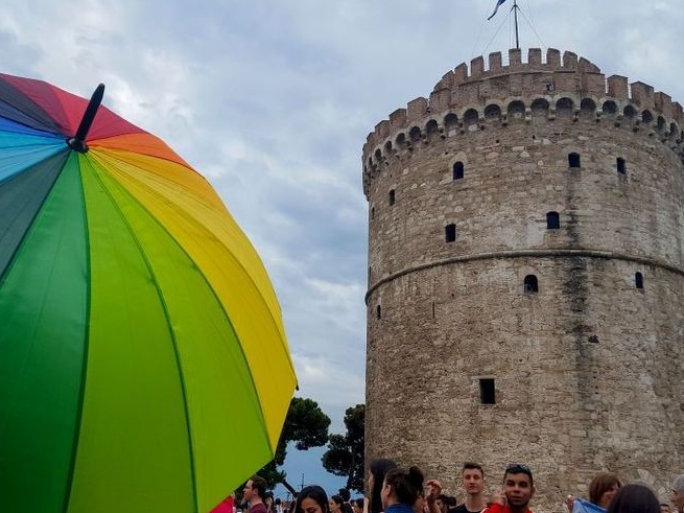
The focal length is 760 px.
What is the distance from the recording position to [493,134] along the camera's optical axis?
20.7m

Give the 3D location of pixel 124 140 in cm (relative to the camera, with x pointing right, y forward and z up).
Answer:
(-97, 333, 52)

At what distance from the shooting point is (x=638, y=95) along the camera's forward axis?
833 inches

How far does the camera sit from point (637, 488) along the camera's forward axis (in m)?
3.61

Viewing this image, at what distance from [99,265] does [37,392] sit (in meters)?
0.50

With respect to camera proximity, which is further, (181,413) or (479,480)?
(479,480)

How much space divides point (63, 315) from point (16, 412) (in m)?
0.35

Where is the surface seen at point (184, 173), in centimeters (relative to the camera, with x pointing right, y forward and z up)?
(-75, 356, 39)

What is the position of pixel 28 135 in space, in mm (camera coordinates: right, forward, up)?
(-1242, 2944, 480)

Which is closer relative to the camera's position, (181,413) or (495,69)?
(181,413)

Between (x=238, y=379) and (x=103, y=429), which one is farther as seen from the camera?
(x=238, y=379)

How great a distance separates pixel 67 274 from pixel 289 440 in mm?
42481

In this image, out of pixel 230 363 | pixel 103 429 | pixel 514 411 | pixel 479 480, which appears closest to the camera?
pixel 103 429

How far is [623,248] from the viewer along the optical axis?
19913mm

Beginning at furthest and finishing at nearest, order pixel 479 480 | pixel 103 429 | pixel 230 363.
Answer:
1. pixel 479 480
2. pixel 230 363
3. pixel 103 429

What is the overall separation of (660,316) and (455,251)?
538cm

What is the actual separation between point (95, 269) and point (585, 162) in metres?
19.2

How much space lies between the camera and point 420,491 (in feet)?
15.4

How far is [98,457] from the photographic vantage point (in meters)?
2.46

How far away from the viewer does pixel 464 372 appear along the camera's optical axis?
63.7ft

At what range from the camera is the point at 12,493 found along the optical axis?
7.57 feet

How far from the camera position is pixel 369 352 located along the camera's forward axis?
22981 millimetres

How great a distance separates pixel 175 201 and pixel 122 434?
3.44 ft
